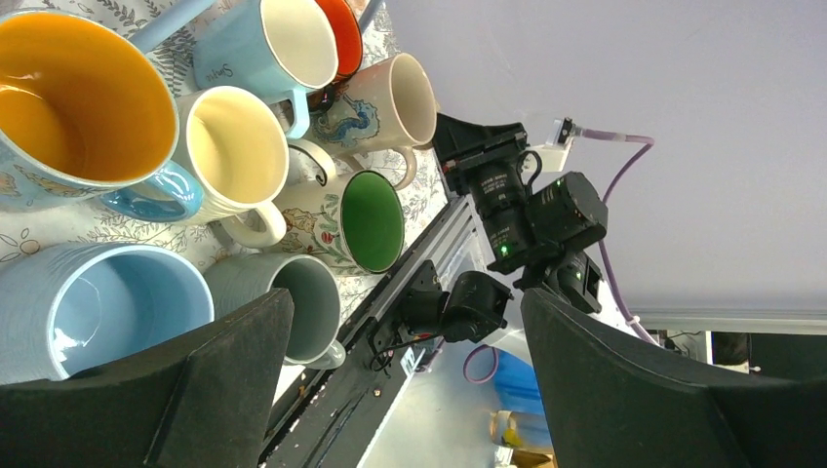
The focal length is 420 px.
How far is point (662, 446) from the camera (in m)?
0.07
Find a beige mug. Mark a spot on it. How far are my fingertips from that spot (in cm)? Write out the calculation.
Where the fingertips would meet: pixel (409, 291), depth ≈ 14.9 cm
Beige mug: pixel (380, 116), depth ≈ 39.6 cm
Forward = object depth − fingertip depth = 39.6 − 14.9 = 24.7 cm
Right of the fingertips ≈ -3.1 cm
Down from the fingertips ≈ -13.4 cm
Distance = √(forward² + right² + down²) = √(24.7² + (-3.1)² + (-13.4)²) = 28.3 cm
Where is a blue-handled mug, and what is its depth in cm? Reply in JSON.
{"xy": [87, 102], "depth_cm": 25.5}
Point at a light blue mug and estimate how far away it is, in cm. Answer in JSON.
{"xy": [265, 48], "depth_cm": 30.8}
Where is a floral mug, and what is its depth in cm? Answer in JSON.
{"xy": [323, 229], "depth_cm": 37.3}
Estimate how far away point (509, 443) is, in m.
0.85
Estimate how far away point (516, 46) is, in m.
0.67
